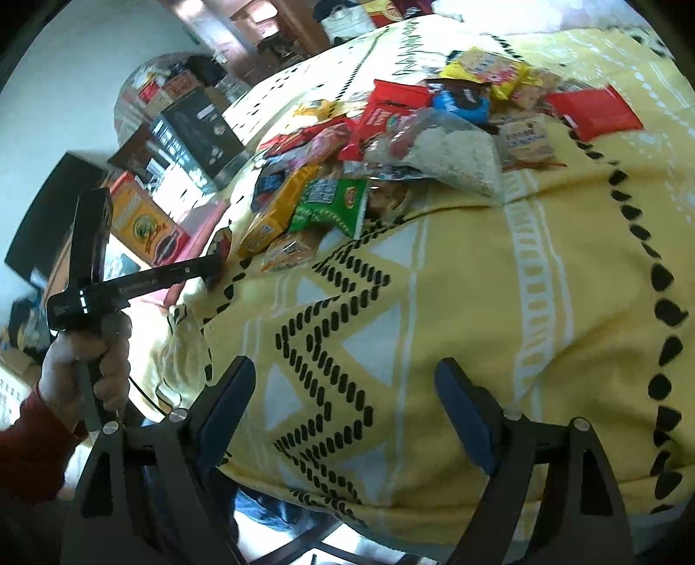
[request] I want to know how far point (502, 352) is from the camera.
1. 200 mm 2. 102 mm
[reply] 2
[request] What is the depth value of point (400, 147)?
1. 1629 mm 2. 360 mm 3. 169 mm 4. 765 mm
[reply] 3
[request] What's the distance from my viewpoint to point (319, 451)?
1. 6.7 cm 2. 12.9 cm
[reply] 2
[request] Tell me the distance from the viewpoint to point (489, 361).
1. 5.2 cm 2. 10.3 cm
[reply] 2
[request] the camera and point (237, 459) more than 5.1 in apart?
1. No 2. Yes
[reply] 2
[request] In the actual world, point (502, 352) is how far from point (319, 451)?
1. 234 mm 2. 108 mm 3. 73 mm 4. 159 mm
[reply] 2
